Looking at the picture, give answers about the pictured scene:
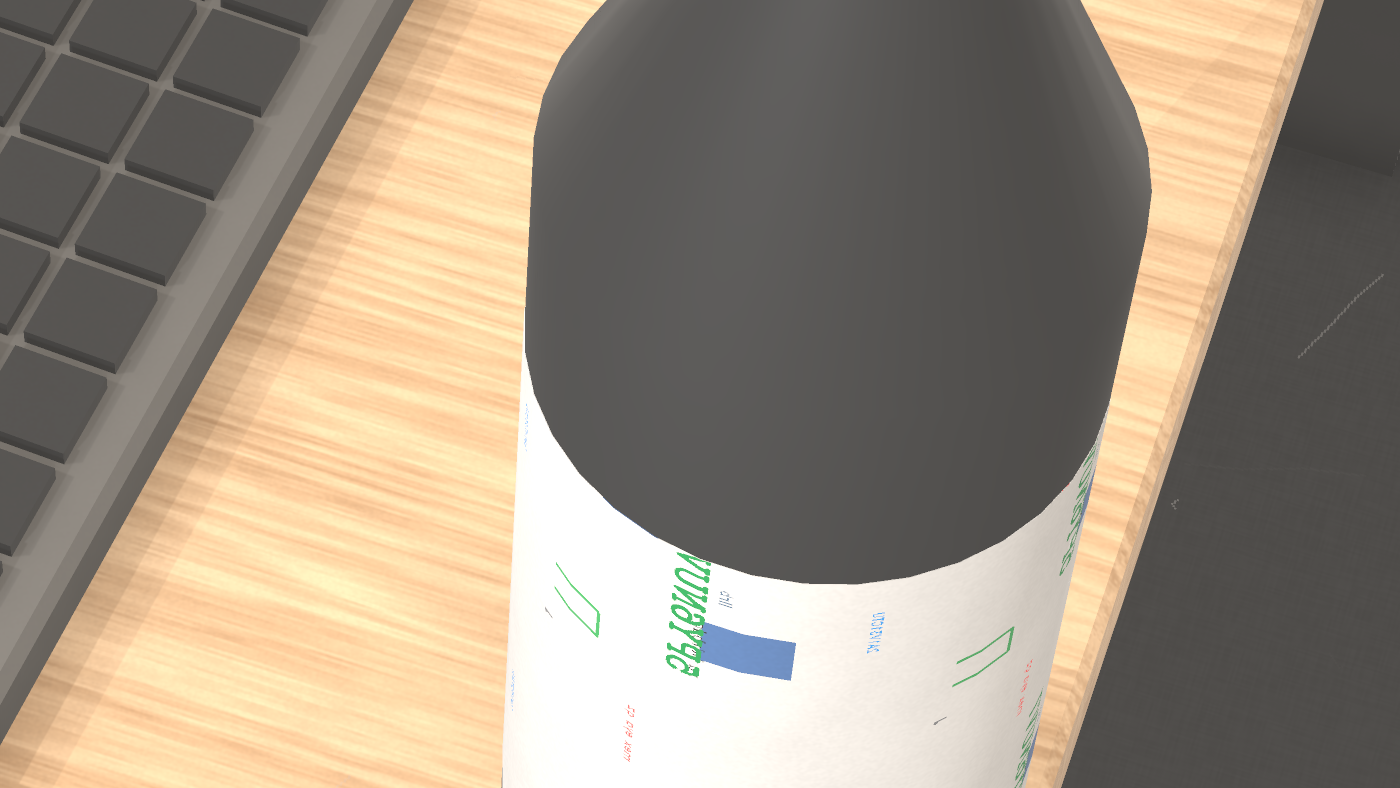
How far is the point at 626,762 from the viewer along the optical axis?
0.66 meters

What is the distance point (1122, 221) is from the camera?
1.942 feet

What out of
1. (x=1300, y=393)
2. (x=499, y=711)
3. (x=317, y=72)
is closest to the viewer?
(x=499, y=711)

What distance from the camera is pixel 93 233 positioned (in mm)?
800

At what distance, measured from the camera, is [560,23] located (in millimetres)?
853

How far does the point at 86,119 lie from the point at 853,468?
259mm

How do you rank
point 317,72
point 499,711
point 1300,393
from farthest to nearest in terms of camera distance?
point 1300,393 → point 317,72 → point 499,711

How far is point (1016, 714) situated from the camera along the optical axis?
665 millimetres

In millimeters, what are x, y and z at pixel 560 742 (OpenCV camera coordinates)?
(-19, 47, 671)

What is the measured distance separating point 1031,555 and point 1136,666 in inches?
38.08

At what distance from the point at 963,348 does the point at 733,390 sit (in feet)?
0.09

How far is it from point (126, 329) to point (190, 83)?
0.05 m

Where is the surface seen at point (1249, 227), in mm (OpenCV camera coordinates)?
(189, -57, 1691)

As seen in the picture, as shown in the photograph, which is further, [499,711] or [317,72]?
[317,72]

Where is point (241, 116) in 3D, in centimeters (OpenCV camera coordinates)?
(-7.6, -4.6, 81.5)

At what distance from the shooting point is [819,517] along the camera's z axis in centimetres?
59.8

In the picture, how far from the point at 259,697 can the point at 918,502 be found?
0.659 ft

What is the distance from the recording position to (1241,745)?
157.1 centimetres

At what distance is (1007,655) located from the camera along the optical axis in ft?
2.11

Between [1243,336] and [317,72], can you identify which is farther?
[1243,336]

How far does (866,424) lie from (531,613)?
0.09 metres

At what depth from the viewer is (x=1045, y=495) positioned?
615 millimetres

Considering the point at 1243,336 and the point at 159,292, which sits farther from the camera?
the point at 1243,336
